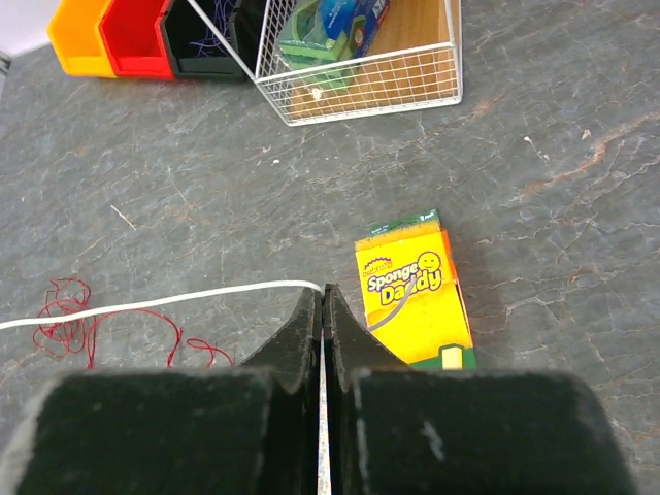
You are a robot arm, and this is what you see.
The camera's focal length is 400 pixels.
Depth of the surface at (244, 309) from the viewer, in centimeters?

About 42.8 centimeters.

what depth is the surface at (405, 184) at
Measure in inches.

16.0 inches.

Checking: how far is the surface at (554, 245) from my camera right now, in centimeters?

Roughly 34.0 centimeters from the viewpoint.

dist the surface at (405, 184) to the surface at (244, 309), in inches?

Around 8.4 inches.

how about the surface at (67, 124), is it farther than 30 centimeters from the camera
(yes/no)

Yes.

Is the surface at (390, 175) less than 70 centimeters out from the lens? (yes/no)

Yes.

